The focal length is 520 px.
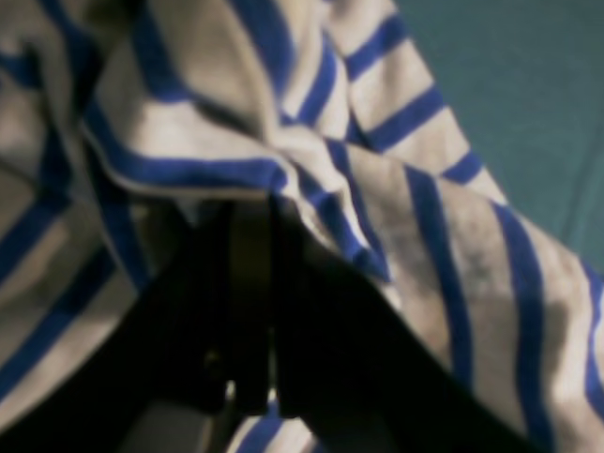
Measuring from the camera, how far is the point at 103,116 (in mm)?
90

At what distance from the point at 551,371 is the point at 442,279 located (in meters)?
0.040

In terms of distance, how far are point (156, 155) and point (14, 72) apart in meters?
0.032

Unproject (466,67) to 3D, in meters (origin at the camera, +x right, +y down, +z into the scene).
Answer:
(0.040, -0.038, 0.131)

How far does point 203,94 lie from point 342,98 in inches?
1.39

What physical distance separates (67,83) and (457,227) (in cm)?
8.7

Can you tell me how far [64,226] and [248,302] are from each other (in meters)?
0.045

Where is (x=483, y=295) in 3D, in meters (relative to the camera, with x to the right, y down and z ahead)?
(0.043, 0.017, 0.127)

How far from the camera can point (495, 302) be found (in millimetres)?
127

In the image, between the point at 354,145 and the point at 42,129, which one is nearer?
the point at 42,129

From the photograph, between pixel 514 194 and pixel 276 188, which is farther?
pixel 514 194

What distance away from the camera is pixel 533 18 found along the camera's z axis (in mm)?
134

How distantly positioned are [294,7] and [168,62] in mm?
24

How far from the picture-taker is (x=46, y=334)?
0.107 m

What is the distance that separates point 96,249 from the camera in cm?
10.8

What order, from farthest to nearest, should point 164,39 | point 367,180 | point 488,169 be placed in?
point 488,169 > point 367,180 > point 164,39

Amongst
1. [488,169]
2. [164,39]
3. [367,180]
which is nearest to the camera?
[164,39]

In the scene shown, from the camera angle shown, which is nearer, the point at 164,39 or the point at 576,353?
the point at 164,39

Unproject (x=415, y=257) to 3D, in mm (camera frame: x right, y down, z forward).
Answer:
(26, 7, 121)

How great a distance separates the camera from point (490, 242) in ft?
0.403

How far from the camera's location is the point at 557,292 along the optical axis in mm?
129

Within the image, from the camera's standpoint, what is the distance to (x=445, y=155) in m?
0.126

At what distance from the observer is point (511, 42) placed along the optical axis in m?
0.134
